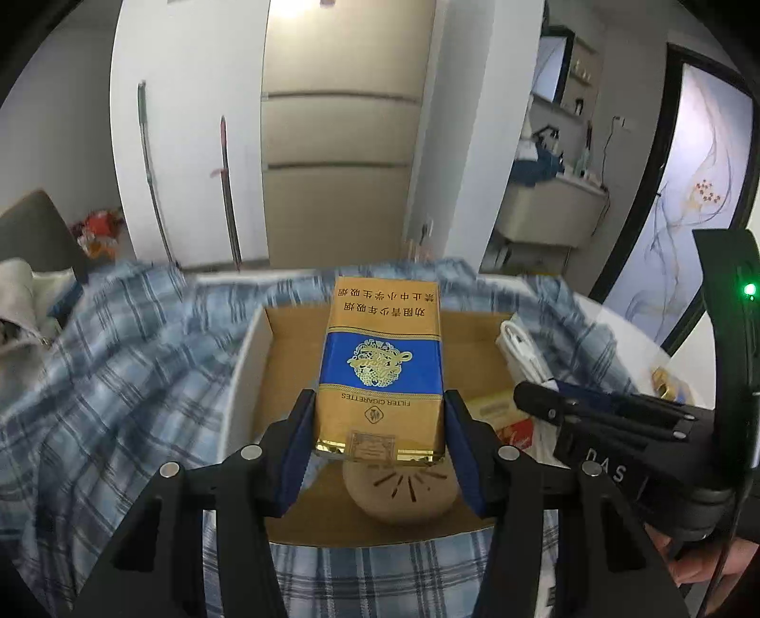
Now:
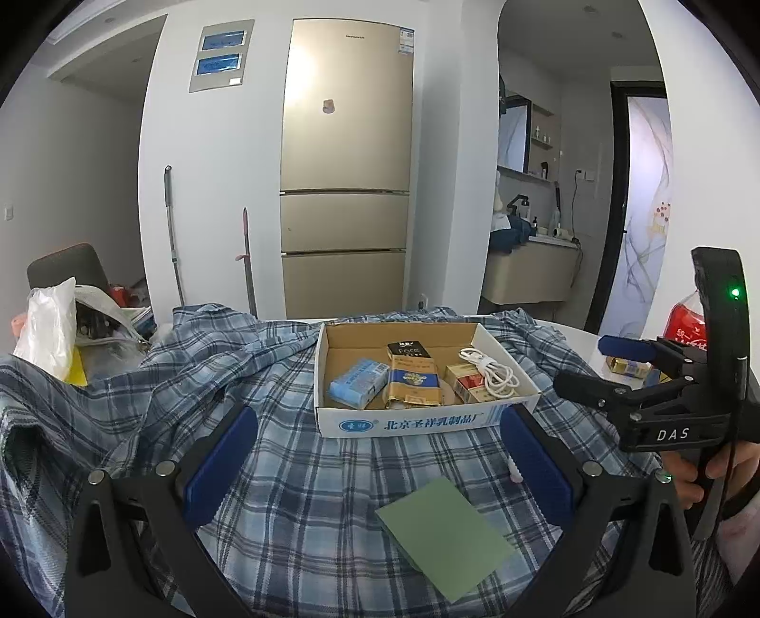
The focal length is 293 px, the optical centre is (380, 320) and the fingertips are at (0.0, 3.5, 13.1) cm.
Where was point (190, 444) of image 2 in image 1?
[89, 518]
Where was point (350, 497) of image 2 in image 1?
out of view
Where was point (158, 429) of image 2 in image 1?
[54, 496]
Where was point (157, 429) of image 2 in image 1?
[54, 497]
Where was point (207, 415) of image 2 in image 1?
[106, 468]
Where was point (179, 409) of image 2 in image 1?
[71, 466]
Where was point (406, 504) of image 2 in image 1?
out of view
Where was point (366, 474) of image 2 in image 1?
[305, 611]
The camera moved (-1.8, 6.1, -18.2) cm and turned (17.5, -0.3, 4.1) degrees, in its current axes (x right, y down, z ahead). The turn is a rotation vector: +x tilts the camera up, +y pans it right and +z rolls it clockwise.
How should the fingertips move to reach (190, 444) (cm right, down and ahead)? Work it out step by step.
Match in image 1: (89, 518)
Lens distortion: too large to triangulate
Estimated depth: about 22.1 cm
Right of the camera: about -18.4 cm
Down from the camera: about 12.1 cm
Offset = (right, down, depth) - fingertips = (-18.4, 12.1, 22.1) - (0.0, 3.5, 13.1) = (-18.4, 8.6, 9.0) cm
Between the fingers? no
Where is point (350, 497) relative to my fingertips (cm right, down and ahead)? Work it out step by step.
Match in image 1: out of view, so can't triangulate
Estimated depth: about 20.2 cm
Right of the camera: about -2.4 cm
Down from the camera: about 14.1 cm
Offset = (right, down, depth) - fingertips = (-2.4, 14.1, 20.2) - (0.0, 3.5, 13.1) = (-2.4, 10.6, 7.1) cm
Between the fingers? no
